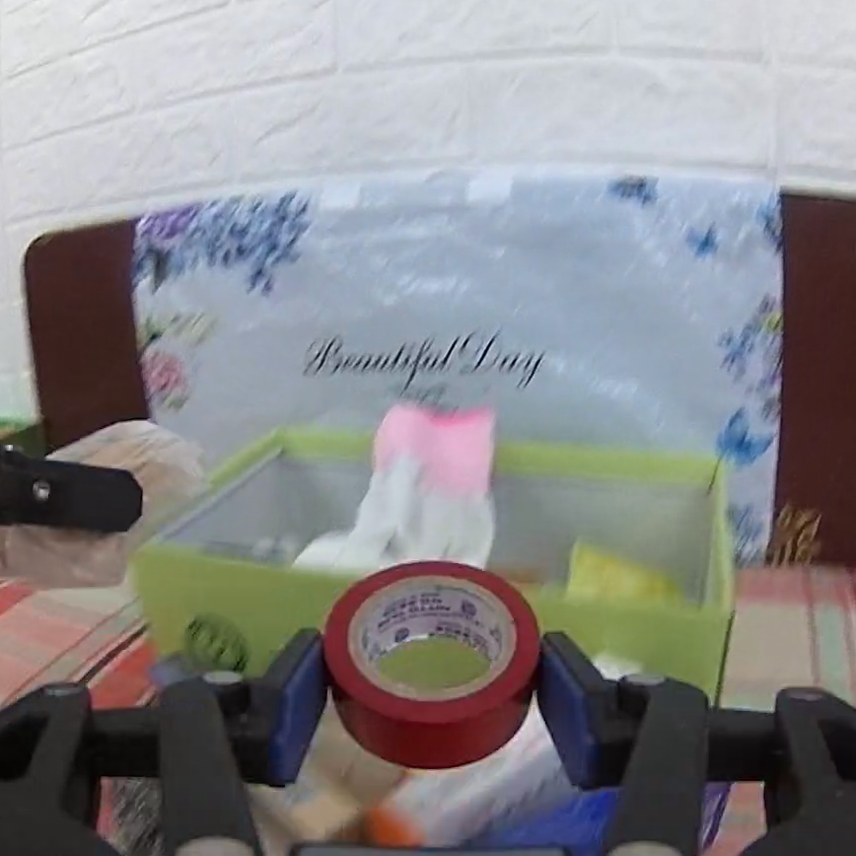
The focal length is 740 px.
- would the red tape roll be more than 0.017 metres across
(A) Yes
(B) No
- (A) Yes
